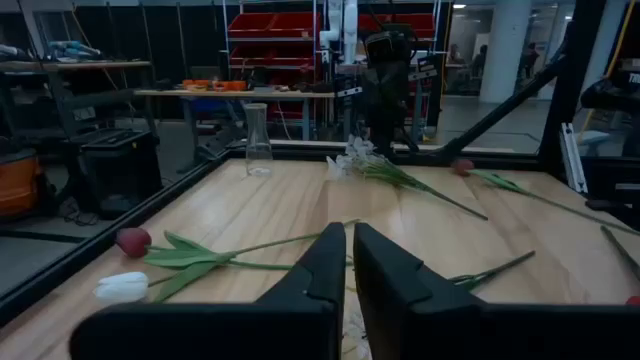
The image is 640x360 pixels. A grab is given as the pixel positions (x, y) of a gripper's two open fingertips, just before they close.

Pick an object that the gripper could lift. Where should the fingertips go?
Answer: [[102, 250], [167, 245]]

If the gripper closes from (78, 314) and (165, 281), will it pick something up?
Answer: Yes

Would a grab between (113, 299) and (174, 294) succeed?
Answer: No

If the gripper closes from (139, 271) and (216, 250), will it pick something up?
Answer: Yes

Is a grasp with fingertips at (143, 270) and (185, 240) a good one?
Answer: Yes

